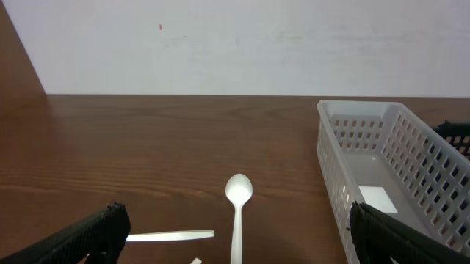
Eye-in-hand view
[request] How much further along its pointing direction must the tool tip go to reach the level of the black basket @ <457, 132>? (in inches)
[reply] Roughly 8.2 in ahead of the tips.
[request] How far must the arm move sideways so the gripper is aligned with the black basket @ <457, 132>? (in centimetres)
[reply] Best guess: 29.0 cm right.
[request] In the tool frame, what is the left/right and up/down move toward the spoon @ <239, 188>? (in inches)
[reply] The sideways and vertical offset from the gripper's axis to the spoon @ <239, 188> is 0.1 in right and 5.4 in down.
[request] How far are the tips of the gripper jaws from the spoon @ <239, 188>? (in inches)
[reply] The fingertips are 9.0 in from the spoon @ <239, 188>.
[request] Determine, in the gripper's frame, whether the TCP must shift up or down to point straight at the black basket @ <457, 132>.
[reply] For pointing at the black basket @ <457, 132>, the required vertical shift in the end effector's frame is down.
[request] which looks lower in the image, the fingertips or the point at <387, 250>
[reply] The point at <387, 250> is lower in the image.
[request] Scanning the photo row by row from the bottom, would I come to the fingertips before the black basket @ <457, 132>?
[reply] Yes.
